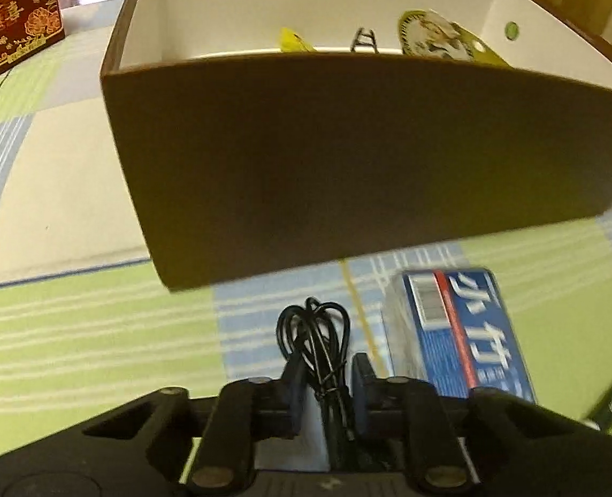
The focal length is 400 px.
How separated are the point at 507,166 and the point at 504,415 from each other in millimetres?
141

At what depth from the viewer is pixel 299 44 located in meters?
0.304

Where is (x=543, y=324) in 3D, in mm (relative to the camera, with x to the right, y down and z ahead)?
(137, 43, 198)

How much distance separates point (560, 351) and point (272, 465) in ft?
0.552

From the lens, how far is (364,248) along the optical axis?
20.8 cm

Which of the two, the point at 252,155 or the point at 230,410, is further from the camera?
the point at 252,155

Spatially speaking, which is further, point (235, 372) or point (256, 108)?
point (235, 372)

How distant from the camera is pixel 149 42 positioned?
0.682ft

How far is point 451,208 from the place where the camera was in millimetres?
197

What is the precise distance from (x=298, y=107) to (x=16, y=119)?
29.1 centimetres

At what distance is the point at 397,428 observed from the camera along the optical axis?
91mm

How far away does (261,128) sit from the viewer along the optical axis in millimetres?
127

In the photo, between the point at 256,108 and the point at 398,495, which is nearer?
the point at 398,495

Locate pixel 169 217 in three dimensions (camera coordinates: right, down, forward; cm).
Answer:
(-5.4, -1.2, 15.0)

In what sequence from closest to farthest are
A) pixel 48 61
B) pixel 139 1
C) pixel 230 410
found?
pixel 230 410, pixel 139 1, pixel 48 61

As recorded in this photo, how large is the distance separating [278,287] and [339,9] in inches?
10.80

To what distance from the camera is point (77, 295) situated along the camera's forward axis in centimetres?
18.2

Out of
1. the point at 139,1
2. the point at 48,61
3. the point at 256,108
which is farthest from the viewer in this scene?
the point at 48,61

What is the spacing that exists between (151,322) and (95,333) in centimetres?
3.0

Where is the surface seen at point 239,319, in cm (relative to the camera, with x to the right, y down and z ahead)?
(-3.2, 3.3, 18.6)

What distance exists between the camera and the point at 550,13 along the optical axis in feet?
0.881

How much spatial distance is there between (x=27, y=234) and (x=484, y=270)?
0.259m

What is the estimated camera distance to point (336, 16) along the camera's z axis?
0.327 metres
